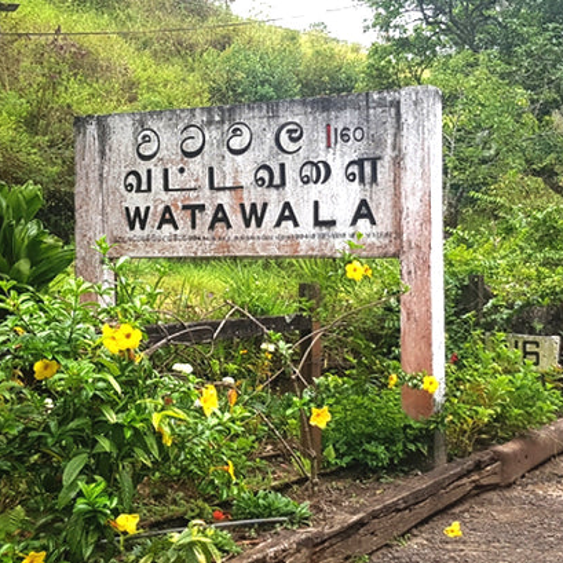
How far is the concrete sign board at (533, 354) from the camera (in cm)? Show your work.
Edges: (506, 340), (560, 342)
True size ≈ 40.4 cm
Size in pixels = √((560 - 506)² + (342 - 340)²) = 54 px
Focal length ≈ 1140 px
Depth = focal length · true size / size in pixels = 1140 · 40.4 / 54 = 852.9 cm
